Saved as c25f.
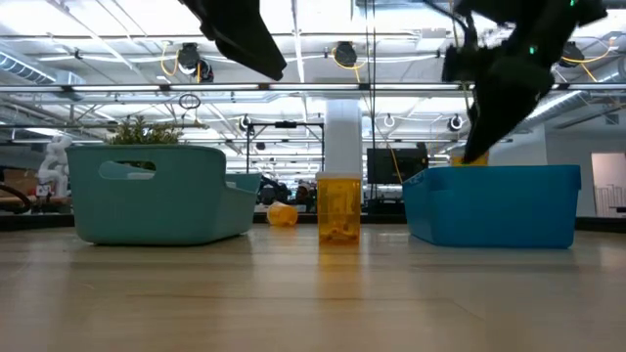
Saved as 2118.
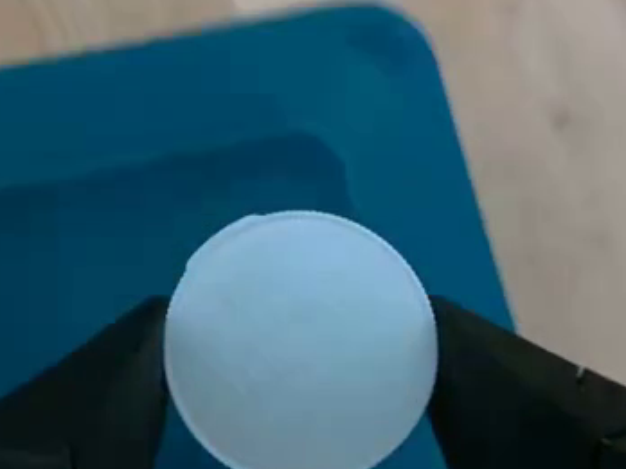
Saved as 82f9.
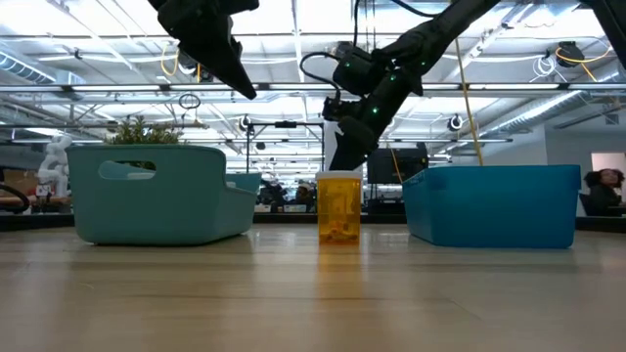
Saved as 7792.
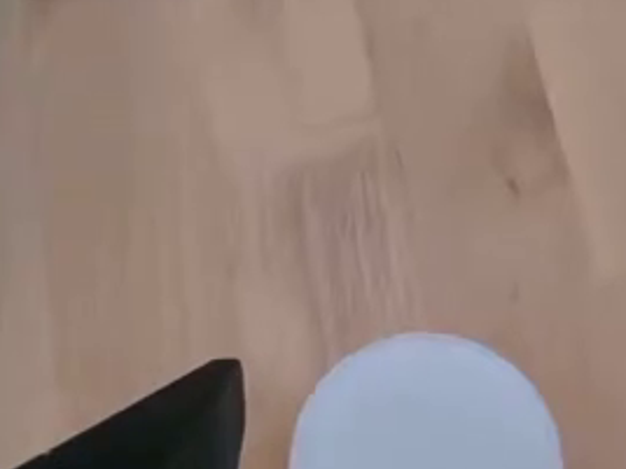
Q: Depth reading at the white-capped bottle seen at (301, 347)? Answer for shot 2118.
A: 9.5 centimetres
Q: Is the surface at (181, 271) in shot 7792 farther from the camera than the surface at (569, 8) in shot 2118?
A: nope
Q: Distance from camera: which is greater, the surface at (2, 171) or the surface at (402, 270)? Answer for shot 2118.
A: the surface at (2, 171)
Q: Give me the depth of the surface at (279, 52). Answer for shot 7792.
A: 21.7 centimetres
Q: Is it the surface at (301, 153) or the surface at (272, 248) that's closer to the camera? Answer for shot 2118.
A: the surface at (272, 248)
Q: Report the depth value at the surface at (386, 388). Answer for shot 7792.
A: 12.3 centimetres
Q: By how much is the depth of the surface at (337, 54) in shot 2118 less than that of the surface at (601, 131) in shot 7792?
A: 5.2 centimetres
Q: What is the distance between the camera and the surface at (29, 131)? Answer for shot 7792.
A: 21.4 centimetres
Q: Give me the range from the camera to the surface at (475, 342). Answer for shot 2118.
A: 8.8 centimetres
